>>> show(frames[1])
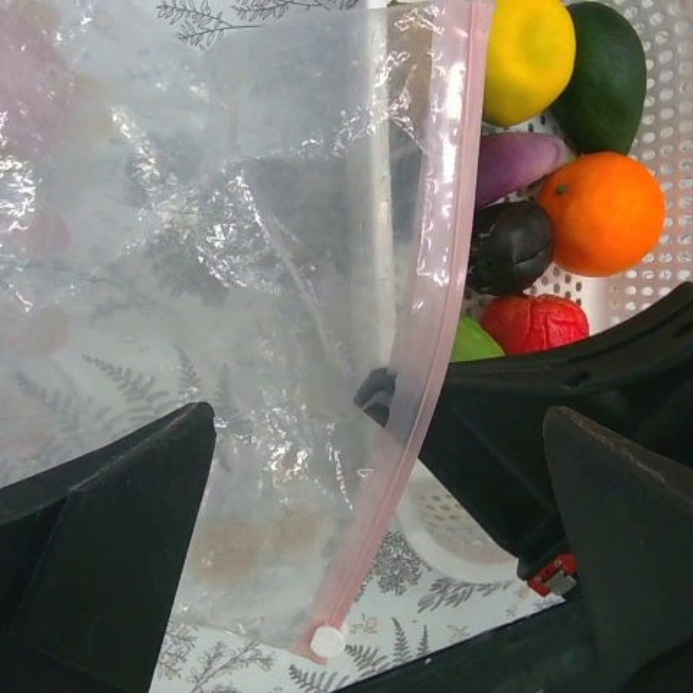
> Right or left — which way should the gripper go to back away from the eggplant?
left
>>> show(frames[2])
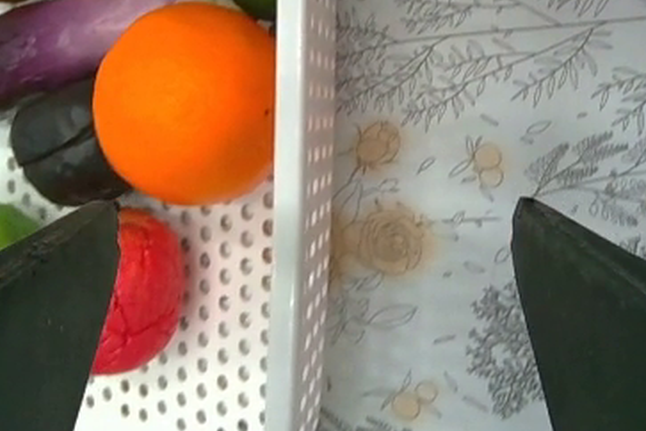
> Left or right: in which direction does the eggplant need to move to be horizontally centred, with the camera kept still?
right
